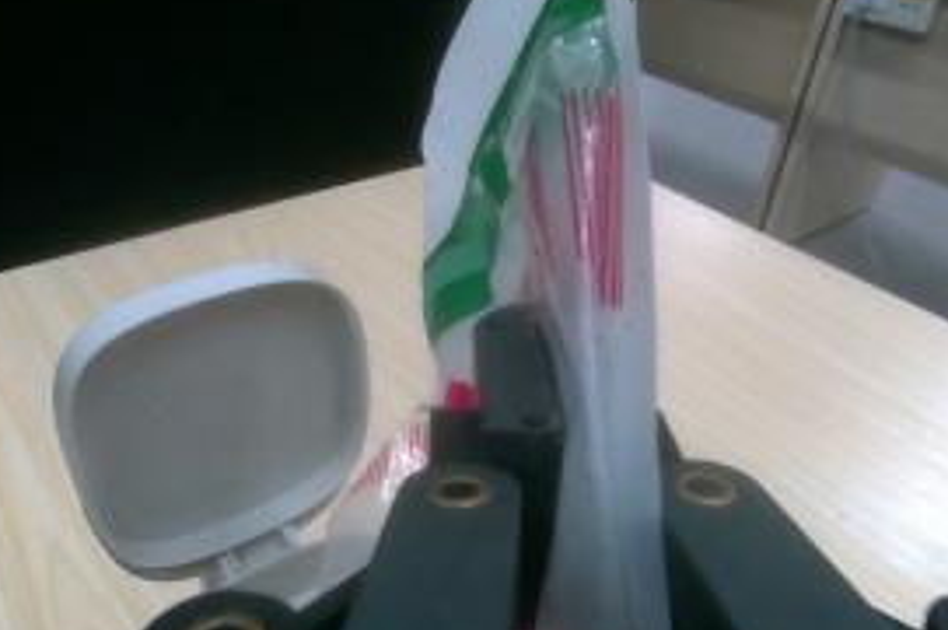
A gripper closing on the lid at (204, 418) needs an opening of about 3.0 inches.
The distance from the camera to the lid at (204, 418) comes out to 7.2 inches.
